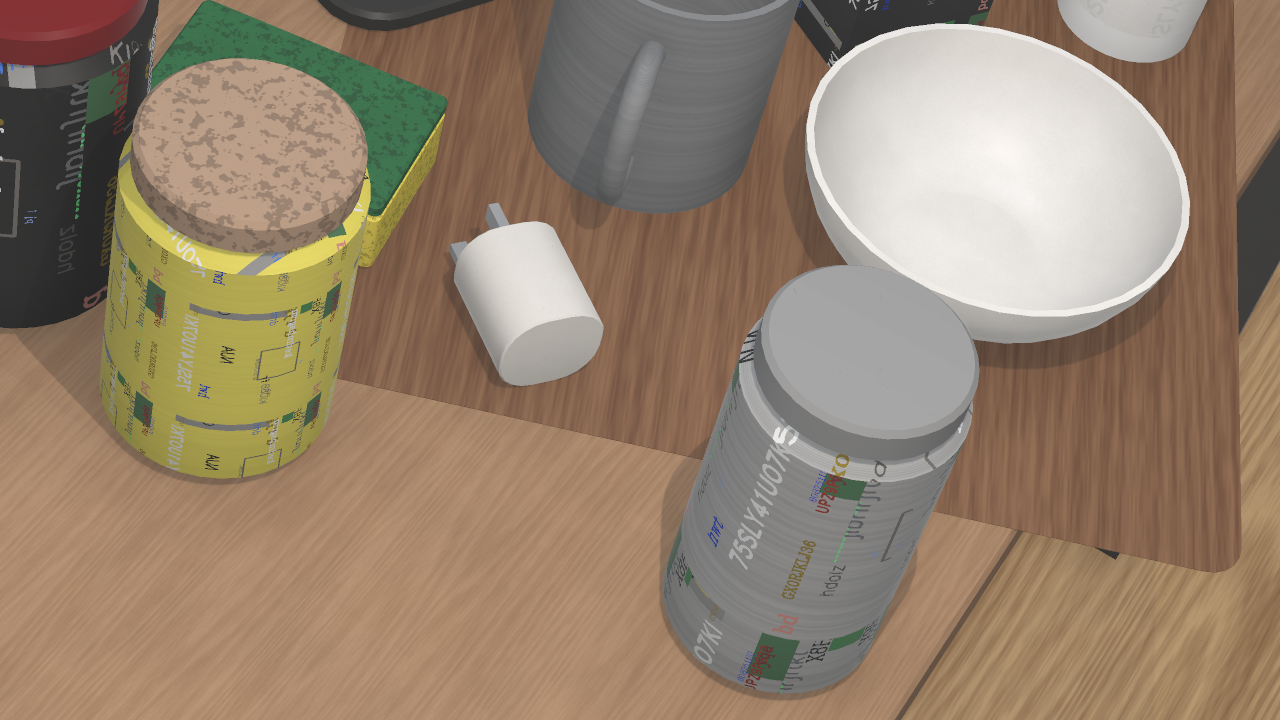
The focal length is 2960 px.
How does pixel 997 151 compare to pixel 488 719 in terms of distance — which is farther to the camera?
pixel 997 151

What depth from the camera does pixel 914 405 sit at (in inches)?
36.11

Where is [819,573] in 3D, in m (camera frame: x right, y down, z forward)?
(0.058, 0.069, 0.958)

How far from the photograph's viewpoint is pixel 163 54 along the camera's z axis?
45.41 inches

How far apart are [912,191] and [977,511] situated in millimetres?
155

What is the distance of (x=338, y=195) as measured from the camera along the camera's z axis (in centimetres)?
94.3

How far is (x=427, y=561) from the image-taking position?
1025 millimetres

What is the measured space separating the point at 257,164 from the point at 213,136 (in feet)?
0.058

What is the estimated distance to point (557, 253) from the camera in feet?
3.540

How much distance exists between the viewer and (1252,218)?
188.7cm

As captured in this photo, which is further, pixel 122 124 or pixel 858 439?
pixel 122 124

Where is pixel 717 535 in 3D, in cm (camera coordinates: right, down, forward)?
(2.5, 5.8, 97.2)

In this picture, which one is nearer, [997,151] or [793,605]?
[793,605]

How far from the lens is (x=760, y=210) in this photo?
1.163 m

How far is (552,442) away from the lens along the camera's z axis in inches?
42.09

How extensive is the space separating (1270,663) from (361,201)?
1297 mm

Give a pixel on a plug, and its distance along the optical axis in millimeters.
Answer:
(526,300), 1060 millimeters

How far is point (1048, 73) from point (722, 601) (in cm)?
30.8
